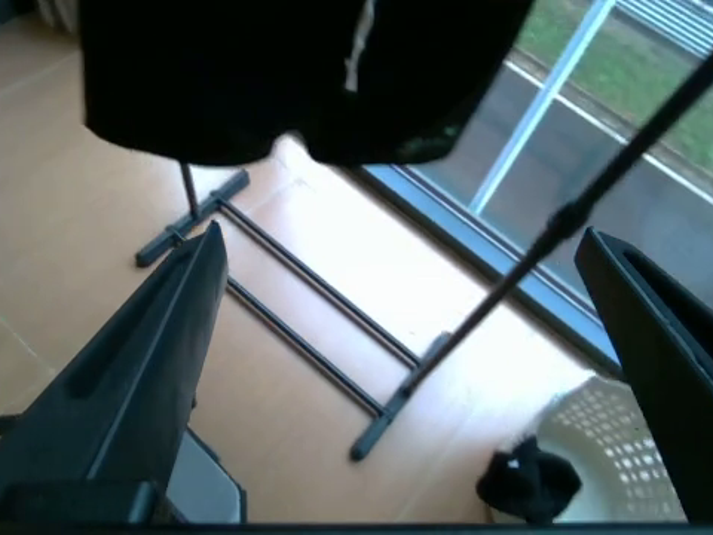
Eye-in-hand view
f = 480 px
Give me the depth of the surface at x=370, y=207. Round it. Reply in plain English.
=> Along the camera's viewing axis, the surface at x=370, y=207 is 1.5 m out.
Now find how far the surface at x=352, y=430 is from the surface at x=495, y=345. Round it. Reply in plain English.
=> From the surface at x=495, y=345 to the surface at x=352, y=430 it is 0.5 m.
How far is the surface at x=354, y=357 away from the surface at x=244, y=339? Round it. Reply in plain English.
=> The surface at x=244, y=339 lies at a distance from the surface at x=354, y=357 of about 0.3 m.
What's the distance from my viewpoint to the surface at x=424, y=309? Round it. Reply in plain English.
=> The surface at x=424, y=309 appears at a camera distance of 1.3 m.
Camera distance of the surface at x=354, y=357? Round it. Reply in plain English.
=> The surface at x=354, y=357 has a depth from the camera of 1.3 m.
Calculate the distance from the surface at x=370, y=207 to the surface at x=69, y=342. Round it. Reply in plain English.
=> The distance separating the surface at x=370, y=207 and the surface at x=69, y=342 is roughly 0.9 m.
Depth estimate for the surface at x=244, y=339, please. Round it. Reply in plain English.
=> Looking through the camera, the surface at x=244, y=339 is about 1.2 m away.
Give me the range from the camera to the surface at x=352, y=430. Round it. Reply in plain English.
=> The picture puts the surface at x=352, y=430 at a depth of 1.2 m.
